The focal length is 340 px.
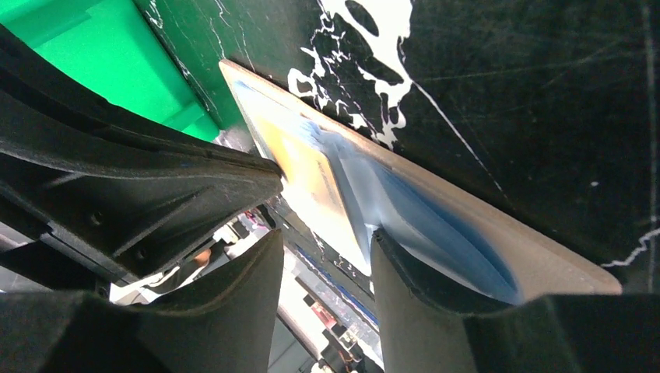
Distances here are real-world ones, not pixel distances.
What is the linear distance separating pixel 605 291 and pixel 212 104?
0.762ft

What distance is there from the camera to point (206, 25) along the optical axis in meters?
0.142

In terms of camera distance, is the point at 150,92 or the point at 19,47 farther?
the point at 150,92

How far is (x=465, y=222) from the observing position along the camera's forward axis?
0.290 feet

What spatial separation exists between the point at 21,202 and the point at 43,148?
0.020m

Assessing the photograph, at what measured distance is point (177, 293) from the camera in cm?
7.6

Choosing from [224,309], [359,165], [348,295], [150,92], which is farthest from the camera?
[348,295]

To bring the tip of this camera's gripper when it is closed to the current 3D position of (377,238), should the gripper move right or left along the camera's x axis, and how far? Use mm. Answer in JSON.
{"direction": "right", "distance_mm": 20}

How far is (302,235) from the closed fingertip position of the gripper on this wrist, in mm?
206

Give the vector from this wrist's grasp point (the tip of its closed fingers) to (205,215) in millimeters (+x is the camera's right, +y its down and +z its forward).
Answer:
(-58, -7, 13)

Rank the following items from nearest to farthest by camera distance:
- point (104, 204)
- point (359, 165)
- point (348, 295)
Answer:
point (359, 165) < point (104, 204) < point (348, 295)

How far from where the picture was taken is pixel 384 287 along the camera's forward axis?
0.114m

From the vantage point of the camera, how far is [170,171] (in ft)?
0.432

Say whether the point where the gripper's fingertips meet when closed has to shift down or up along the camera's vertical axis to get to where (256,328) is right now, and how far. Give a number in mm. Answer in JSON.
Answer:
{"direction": "down", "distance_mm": 21}

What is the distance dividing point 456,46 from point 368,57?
0.97 inches

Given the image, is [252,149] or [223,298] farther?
[252,149]

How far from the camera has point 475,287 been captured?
0.104 metres

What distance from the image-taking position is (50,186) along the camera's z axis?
11.3 centimetres

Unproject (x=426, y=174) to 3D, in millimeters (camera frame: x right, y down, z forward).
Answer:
(26, -4, 92)

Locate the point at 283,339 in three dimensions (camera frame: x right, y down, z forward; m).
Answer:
(-0.302, 0.961, 2.163)

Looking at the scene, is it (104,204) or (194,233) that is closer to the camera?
(104,204)

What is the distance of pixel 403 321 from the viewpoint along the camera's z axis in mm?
85

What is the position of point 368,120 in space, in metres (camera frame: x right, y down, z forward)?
(0.011, -0.020, 0.098)

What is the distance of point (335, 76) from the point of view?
9.6 centimetres

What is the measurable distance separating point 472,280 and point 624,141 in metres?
0.064

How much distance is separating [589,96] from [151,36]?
0.247 m

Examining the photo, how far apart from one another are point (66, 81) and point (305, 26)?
10.0 cm
